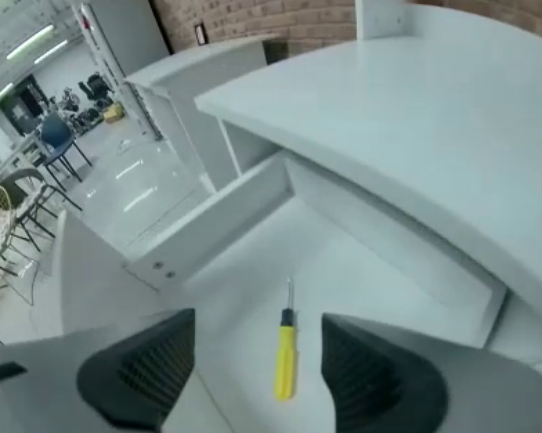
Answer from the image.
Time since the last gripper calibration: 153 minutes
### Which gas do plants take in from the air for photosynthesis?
Carbon dioxide

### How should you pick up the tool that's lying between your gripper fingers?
I should grip it firmly around its yellow handle and keep the metal tip pointed away from people.

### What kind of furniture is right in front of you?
It's a white desk or cabinet with an open drawer.

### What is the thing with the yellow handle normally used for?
It's normally used for tightening or loosening screws.

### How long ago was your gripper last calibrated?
It was last calibrated 153 minutes ago.

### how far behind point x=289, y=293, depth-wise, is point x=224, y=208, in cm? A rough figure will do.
approximately 4 cm

